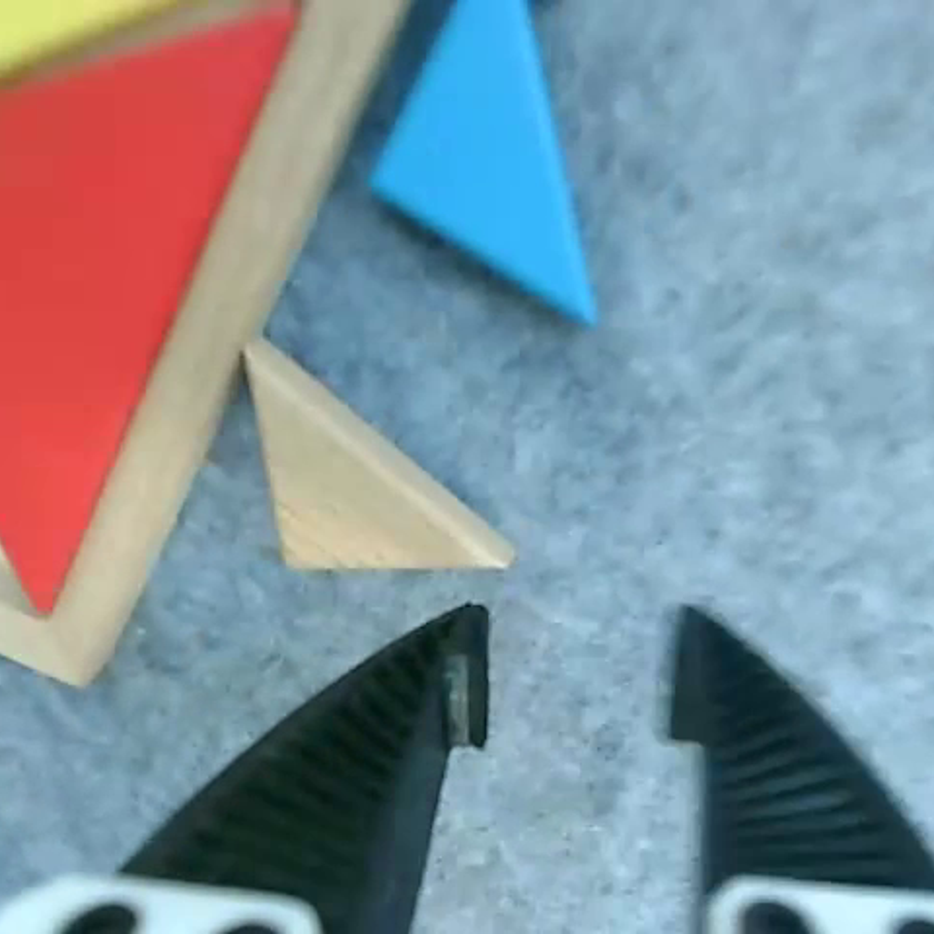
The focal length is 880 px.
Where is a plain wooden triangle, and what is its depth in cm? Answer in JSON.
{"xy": [355, 489], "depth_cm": 12.7}
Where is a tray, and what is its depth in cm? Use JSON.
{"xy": [238, 292], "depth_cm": 11.6}
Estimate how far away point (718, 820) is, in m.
0.09
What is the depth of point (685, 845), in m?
0.16
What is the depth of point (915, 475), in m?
0.13
